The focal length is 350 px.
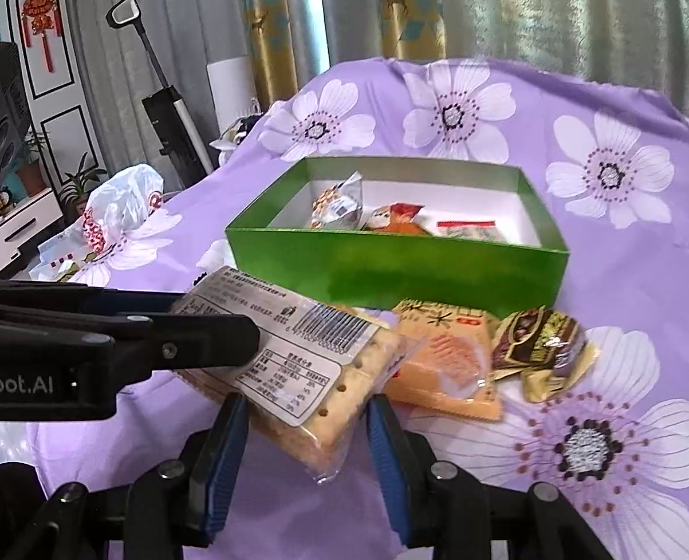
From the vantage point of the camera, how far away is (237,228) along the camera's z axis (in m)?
0.274

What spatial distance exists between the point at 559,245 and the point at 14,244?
2.276 m

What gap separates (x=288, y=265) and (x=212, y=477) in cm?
22.4

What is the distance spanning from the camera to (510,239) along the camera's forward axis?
0.363m

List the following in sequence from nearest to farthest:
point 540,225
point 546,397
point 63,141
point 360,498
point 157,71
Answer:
point 360,498 < point 546,397 < point 540,225 < point 157,71 < point 63,141

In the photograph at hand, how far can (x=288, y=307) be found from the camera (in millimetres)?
141

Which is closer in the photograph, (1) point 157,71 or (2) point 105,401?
(2) point 105,401

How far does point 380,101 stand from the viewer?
2.092ft

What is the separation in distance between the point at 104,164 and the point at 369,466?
2.651 metres

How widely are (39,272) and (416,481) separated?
989 mm

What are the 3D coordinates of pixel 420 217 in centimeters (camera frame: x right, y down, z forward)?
(9.2, -7.6, 41.5)

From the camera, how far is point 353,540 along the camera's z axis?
137 mm

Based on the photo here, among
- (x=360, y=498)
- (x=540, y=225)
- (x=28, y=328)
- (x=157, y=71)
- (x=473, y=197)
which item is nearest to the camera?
(x=28, y=328)

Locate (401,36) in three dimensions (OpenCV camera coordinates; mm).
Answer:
(188, -730, 860)

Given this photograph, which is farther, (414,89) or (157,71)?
(157,71)

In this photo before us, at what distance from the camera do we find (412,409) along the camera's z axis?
0.204 m

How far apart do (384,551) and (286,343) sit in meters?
0.114

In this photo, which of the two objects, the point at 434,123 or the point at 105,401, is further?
the point at 434,123

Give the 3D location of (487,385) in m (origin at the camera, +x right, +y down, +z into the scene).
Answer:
(0.083, 0.059, 0.184)

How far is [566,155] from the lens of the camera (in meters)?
0.478

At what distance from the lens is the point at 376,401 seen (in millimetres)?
109

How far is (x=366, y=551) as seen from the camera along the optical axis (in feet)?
0.432

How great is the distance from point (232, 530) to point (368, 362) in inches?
4.74
